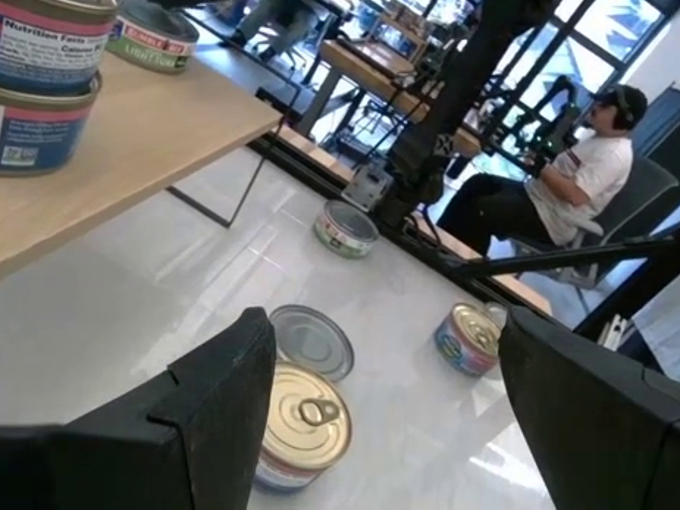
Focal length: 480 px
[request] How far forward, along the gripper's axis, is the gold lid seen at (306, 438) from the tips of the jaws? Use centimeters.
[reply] 17 cm.
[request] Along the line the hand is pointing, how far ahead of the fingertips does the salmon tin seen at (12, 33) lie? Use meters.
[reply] Something like 0.10 m.
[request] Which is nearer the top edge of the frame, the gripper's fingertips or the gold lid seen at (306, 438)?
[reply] The gripper's fingertips are nearer the top of the frame than the gold lid seen at (306, 438).
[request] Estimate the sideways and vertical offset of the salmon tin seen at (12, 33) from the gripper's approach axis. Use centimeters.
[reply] The gripper should go 13 cm to the left and 7 cm up.
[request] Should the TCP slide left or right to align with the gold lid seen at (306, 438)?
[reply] Left, no doubt.
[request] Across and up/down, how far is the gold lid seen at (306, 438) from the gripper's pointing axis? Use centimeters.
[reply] To line the gripper up with the gold lid seen at (306, 438) in its own frame, it should move 4 cm to the left and 18 cm down.
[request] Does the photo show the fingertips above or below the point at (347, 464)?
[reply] In the photo, the fingertips are above the point at (347, 464).
